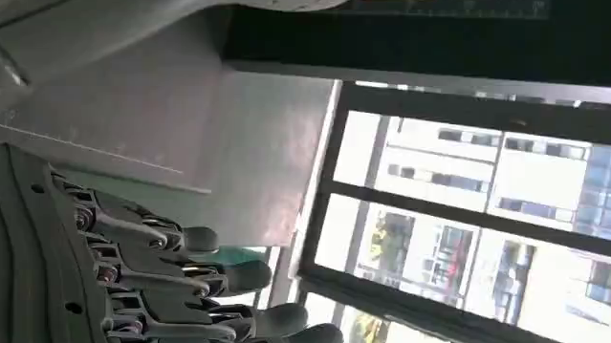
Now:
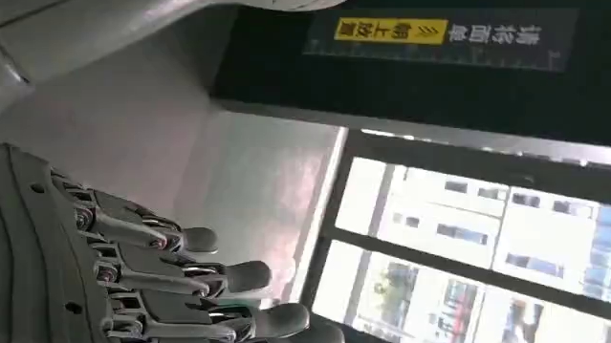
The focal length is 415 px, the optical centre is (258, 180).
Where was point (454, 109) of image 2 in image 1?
[449, 59]
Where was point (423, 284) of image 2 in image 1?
[419, 232]
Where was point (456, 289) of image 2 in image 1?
[451, 236]
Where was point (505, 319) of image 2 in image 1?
[498, 261]
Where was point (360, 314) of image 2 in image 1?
[360, 264]
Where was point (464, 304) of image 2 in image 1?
[459, 249]
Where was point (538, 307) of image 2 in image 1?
[531, 247]
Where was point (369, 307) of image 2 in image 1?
[368, 256]
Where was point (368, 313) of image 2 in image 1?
[368, 262]
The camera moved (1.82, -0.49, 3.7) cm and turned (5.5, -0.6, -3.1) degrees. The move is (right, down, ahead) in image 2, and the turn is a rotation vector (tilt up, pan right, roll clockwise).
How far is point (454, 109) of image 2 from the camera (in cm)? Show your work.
Same point in image 1: (449, 59)
Lens distortion: small
Corrected for the turn = (449, 59) rotated by (-5.5, 0.6, 3.1) degrees = (455, 111)
Shift in y = 111 - 109 = 2 px, too small to triangulate
Depth ~ 31.1 cm
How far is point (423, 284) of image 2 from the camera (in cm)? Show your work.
Same point in image 1: (419, 232)
Lens distortion: small
Corrected for the turn = (419, 232) rotated by (-5.5, 0.6, 3.1) degrees = (423, 282)
Shift in y = 282 - 284 = -2 px, too small to triangulate
Depth ~ 229.3 cm
